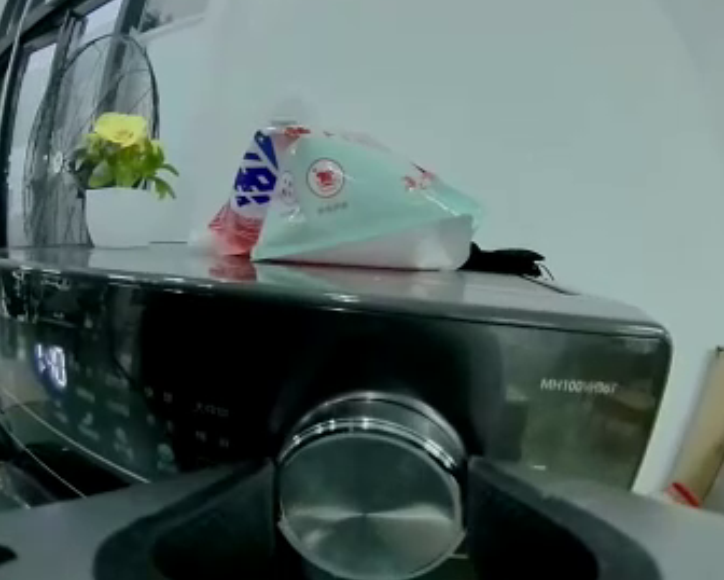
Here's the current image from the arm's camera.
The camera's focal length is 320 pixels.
Based on this photo, what's the distance between the point at 600,147 and the round brushed-metal dial seen at 373,492? Answer: 97.0 centimetres.
Roughly how far is the point at 319,486 from the point at 664,274 in the actual scene? Answer: 102.4 centimetres.
Measure the straight-line distance from the point at 367,100 to the point at 466,488. Answer: 95.0 centimetres.
